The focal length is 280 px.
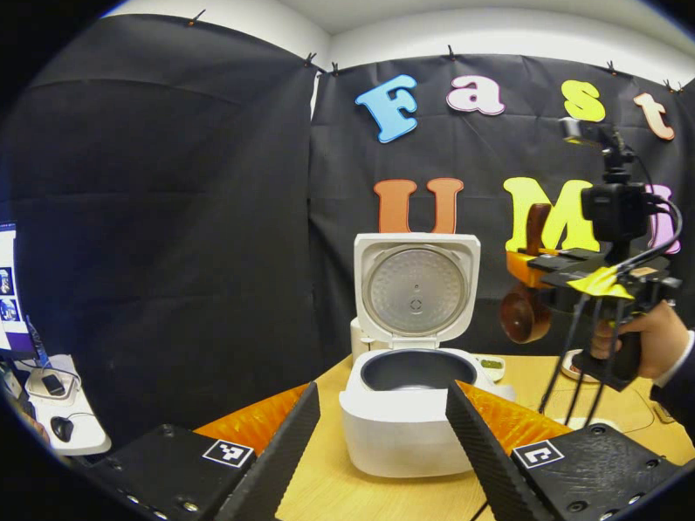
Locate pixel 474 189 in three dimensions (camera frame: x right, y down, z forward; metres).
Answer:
(0.421, -0.277, 0.844)

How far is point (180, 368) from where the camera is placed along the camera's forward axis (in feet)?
2.186

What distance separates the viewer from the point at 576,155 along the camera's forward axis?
66.3 cm

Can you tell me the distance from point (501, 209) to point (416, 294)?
0.558m

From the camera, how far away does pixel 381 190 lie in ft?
3.179

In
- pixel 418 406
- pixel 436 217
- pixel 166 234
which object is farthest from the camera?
pixel 436 217

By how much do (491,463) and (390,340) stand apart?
470mm

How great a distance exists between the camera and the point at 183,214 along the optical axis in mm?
699

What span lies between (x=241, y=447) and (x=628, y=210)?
0.320m

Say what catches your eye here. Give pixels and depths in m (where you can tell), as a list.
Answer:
- white rice cooker (403, 422): 0.254 m
- side desk (63, 418)
- wooden table (360, 497)

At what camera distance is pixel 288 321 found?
957 mm

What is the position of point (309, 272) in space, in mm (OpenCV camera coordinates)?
(-143, 51, 1036)

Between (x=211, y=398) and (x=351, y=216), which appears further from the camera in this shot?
(x=351, y=216)

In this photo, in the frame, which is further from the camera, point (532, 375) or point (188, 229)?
point (188, 229)

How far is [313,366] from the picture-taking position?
3.347ft

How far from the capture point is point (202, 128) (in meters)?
0.697

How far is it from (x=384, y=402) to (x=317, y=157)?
1.018 metres

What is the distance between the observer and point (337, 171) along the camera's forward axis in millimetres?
1019
